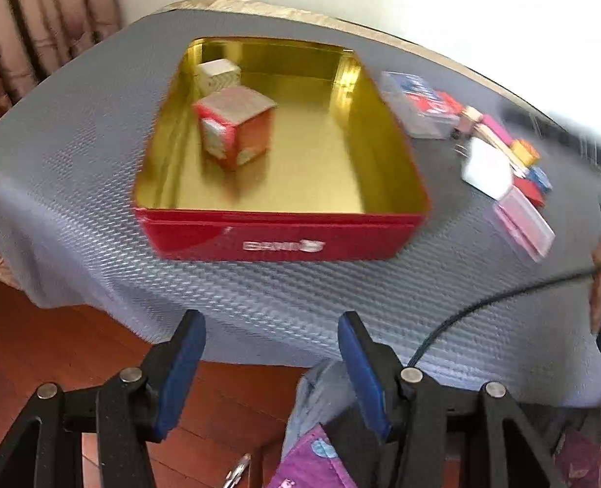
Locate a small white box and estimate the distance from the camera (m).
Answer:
[220,75], 0.257 m

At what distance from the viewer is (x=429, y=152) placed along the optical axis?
29.1 cm

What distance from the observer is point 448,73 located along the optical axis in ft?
1.39

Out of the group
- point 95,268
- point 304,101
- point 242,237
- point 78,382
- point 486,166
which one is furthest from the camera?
point 78,382

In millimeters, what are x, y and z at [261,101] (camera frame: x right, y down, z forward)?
(-29, -113, 219)

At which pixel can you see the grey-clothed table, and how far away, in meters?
(47,192), 0.202 meters

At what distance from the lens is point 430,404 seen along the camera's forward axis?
0.213 ft

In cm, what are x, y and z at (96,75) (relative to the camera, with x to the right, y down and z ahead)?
(-27.5, -23.4, 29.5)

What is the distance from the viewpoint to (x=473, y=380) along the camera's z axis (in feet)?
0.59

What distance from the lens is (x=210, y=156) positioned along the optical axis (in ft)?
0.77

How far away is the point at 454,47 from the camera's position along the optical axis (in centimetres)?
45.5

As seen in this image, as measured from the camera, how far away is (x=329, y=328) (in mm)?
189

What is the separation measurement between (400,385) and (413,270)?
154 millimetres

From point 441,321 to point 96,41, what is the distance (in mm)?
955

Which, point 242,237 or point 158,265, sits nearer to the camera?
point 242,237

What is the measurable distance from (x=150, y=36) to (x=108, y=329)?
2.310 feet

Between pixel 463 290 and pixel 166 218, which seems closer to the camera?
pixel 166 218

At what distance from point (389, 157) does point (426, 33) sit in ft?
1.51

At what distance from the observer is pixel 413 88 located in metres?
0.28

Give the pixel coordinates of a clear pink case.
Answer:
(525, 223)

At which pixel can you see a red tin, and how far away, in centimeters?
(281, 236), 17.5 centimeters
